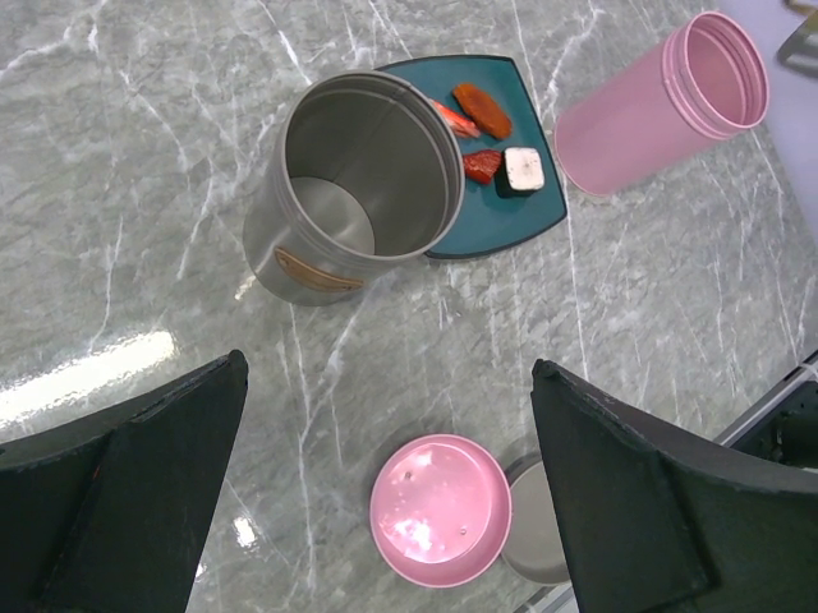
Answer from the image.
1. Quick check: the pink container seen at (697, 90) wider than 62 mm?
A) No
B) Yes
B)
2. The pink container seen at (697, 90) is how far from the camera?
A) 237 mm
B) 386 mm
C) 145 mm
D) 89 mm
B)
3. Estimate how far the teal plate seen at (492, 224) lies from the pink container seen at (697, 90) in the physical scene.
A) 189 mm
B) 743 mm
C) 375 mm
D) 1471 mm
A)
